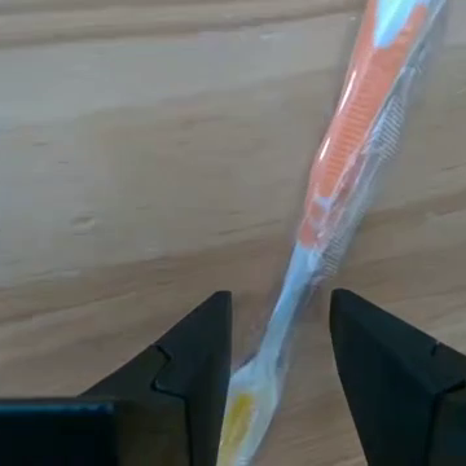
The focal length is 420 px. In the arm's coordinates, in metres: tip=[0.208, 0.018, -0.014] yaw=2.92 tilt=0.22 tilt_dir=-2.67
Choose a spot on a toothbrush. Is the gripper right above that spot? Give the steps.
Toothbrush: pixel (401, 21)
Where the gripper would land: (287, 300)
Error right in the image ~ 0.026 m
Error up in the image ~ 0.069 m
Image right, in the arm's axes = (cos(yaw), sin(yaw)) = (cos(2.92), sin(2.92)) = (-0.976, 0.220)
Image up, in the arm's axes = (-sin(yaw), cos(yaw)) = (-0.220, -0.976)
Move = error right * image right + error up * image up = 0.026 * (-0.976, 0.220) + 0.069 * (-0.220, -0.976) = (-0.041, -0.062) m
Goal = tip + move = (0.208, 0.018) + (-0.041, -0.062) = (0.167, -0.044) m
Distance to move = sqrt((-0.041)**2 + (-0.062)**2) = 0.074 m
Lined up (within 0.02 m)? 0.074 >= 0.02, so no
